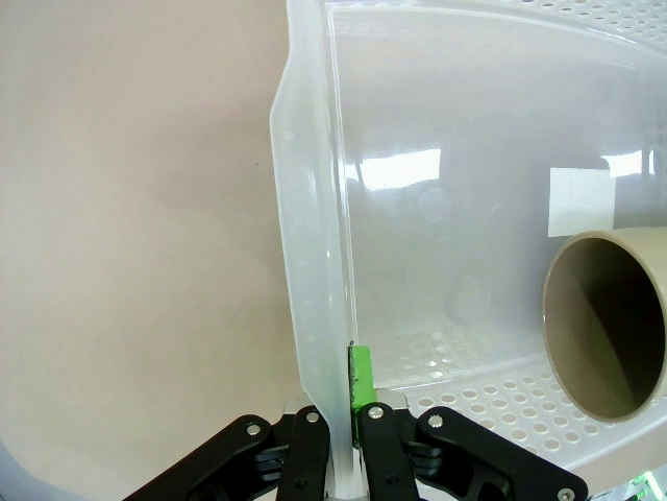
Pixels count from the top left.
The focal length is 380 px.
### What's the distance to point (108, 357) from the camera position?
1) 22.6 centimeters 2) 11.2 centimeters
1) 22.6 centimeters

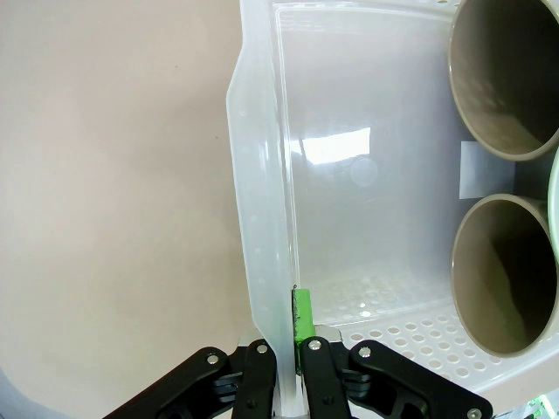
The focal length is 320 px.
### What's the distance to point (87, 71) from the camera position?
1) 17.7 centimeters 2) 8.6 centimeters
1) 17.7 centimeters

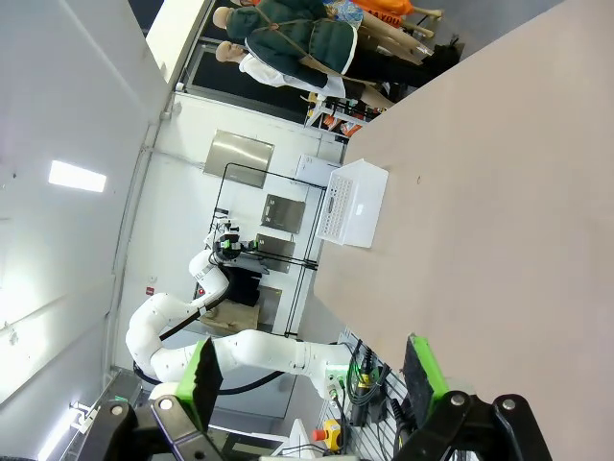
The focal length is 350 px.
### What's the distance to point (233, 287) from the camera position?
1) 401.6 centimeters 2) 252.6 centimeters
1) 401.6 centimeters

